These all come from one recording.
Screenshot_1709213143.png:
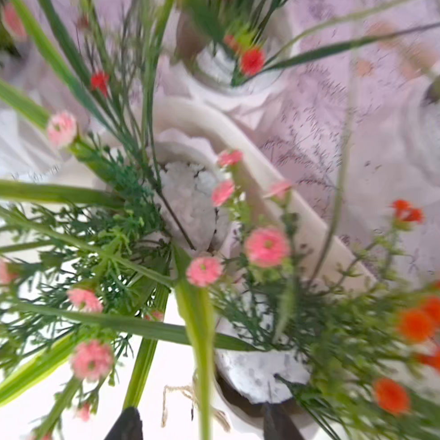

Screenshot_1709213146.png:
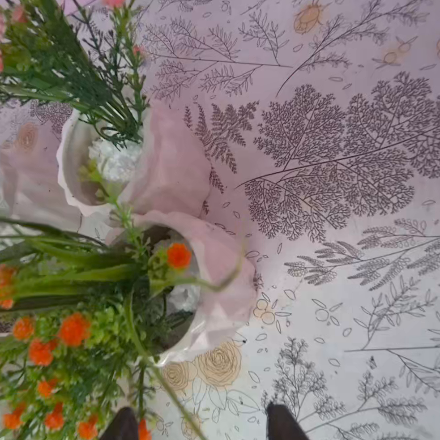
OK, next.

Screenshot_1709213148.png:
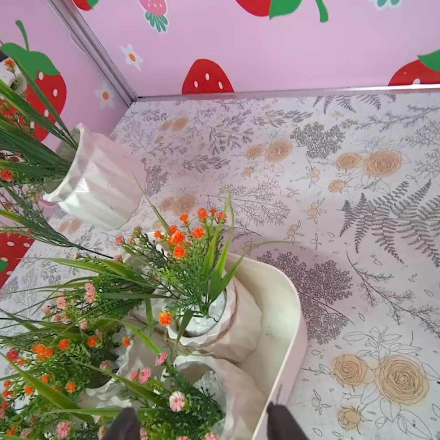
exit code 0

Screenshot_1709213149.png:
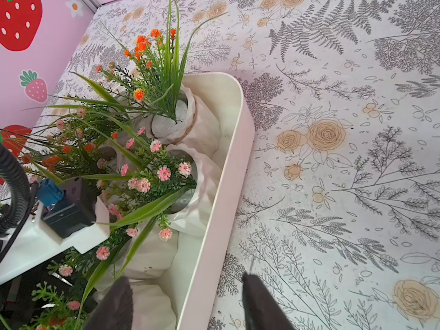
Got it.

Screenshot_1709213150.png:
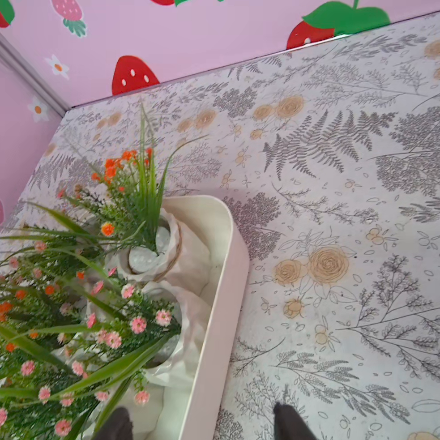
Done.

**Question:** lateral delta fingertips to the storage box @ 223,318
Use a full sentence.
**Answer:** I need to move sideways to line up with the storage box @ 223,318, and the move is 19 mm right.

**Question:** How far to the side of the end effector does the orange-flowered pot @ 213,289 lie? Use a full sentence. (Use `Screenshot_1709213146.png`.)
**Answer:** The sideways correction needed to align the end effector with the orange-flowered pot @ 213,289 is 5 mm right.

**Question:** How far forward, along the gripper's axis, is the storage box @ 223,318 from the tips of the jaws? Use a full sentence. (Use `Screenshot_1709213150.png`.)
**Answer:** The along-axis distance from the fingertips to the storage box @ 223,318 works out to 167 mm.

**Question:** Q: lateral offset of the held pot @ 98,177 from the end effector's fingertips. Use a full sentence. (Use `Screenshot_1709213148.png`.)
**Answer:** Taken left-right from the claw, the held pot @ 98,177 is located 100 mm left.

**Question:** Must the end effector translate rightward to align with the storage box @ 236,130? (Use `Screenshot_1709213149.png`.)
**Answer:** Yes

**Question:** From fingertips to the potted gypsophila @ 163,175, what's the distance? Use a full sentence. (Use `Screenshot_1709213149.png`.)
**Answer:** The distance separating the potted gypsophila @ 163,175 from the fingertips is 120 mm.

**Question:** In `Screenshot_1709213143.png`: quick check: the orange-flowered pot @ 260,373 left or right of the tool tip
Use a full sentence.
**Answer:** Measured against the claw, the orange-flowered pot @ 260,373 lies right.

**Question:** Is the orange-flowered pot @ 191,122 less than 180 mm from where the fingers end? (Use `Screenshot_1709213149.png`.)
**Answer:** No

